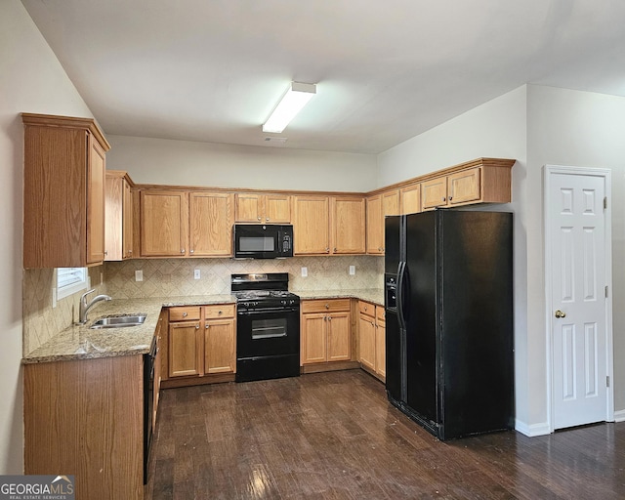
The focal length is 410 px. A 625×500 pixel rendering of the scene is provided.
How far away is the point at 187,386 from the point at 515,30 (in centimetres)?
429

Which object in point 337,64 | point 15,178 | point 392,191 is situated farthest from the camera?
point 392,191

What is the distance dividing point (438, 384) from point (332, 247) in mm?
2463

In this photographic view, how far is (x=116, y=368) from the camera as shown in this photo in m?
2.32

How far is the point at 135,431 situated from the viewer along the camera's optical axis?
7.63 feet

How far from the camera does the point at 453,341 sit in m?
3.19

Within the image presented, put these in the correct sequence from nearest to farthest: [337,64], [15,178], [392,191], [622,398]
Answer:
[15,178] < [337,64] < [622,398] < [392,191]

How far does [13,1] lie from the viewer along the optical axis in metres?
2.05

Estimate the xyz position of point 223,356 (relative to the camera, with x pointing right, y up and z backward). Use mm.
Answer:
(-983, -1176, -4500)

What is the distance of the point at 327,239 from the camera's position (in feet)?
17.2

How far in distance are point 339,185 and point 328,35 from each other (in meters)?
3.11

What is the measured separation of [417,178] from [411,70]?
4.31ft

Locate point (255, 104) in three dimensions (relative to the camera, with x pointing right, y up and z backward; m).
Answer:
(-0.51, 1.31, -3.66)

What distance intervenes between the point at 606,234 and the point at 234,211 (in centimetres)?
371

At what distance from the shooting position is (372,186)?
18.8ft

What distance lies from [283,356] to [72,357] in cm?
273

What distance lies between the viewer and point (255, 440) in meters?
3.14

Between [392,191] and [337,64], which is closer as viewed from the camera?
[337,64]

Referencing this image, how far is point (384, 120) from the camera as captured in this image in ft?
13.7

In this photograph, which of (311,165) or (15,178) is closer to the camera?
(15,178)

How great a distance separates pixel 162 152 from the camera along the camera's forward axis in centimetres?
484

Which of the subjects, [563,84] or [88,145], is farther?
[563,84]

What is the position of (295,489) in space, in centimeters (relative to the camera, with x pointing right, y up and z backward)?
(-10, -146, -249)
